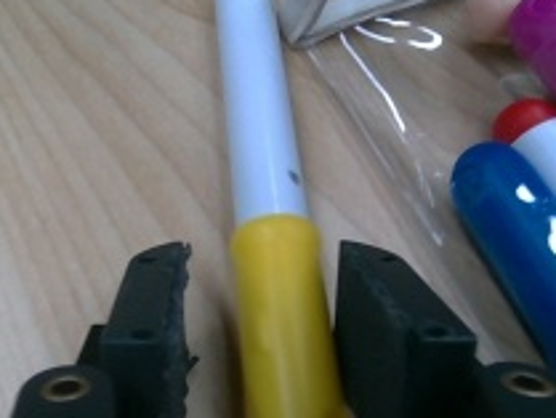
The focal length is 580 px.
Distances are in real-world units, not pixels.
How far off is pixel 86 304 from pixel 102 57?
7.1 centimetres

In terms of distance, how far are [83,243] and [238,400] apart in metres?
0.046

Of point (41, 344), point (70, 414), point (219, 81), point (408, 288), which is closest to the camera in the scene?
point (70, 414)

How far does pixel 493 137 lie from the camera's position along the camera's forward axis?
13.6 cm

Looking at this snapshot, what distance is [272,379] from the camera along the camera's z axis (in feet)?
0.276

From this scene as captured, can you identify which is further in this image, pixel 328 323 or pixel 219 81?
pixel 219 81

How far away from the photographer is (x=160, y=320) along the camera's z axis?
7.0 centimetres

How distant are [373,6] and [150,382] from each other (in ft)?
0.402

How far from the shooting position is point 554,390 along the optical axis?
0.068 m

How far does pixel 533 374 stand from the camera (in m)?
0.070

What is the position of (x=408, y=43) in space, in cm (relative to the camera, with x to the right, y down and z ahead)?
(3.3, -4.3, 15.9)

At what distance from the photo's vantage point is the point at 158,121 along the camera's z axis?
13.8cm

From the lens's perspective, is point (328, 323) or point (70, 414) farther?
point (328, 323)

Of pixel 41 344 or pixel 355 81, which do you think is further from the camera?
pixel 355 81

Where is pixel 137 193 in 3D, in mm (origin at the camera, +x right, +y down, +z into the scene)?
(-32, -3, 126)

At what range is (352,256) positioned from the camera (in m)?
0.087

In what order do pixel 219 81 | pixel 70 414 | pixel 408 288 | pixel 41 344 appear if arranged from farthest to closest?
pixel 219 81, pixel 41 344, pixel 408 288, pixel 70 414

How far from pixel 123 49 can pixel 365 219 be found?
0.255 ft

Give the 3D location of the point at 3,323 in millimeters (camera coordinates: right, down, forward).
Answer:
(-54, 22, 106)

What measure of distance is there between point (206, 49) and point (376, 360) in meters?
0.104

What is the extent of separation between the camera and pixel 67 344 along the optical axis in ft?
0.345

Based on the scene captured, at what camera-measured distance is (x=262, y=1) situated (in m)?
0.144

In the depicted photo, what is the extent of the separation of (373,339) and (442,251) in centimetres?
5.3
